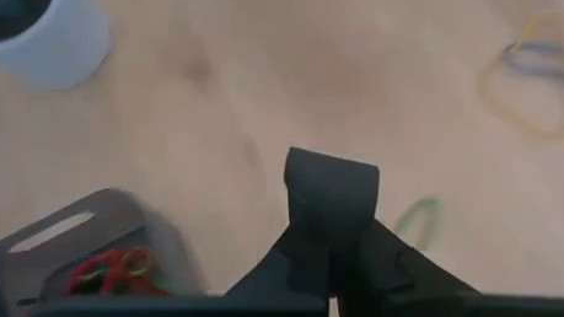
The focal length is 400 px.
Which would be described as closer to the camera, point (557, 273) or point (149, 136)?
point (557, 273)

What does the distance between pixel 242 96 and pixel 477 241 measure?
0.706 ft

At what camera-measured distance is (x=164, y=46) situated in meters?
0.36

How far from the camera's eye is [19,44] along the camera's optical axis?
0.29m

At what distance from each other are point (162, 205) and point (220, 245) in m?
0.06

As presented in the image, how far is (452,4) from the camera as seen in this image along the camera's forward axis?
34.1 cm

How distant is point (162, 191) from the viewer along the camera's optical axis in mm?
326

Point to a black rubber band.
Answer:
(331, 186)

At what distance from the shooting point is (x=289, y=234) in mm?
83

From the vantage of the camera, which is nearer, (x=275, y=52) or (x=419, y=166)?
(x=419, y=166)

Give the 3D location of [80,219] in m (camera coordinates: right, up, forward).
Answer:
(-0.157, -0.047, 0.311)

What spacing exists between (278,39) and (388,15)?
0.10m

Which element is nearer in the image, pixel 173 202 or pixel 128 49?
pixel 173 202

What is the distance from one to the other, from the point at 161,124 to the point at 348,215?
28.3 cm

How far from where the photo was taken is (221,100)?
0.34 meters

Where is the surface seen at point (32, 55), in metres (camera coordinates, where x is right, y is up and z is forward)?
(-0.191, 0.079, 0.305)

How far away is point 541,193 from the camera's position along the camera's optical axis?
29.4 centimetres

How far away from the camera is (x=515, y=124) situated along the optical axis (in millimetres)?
309
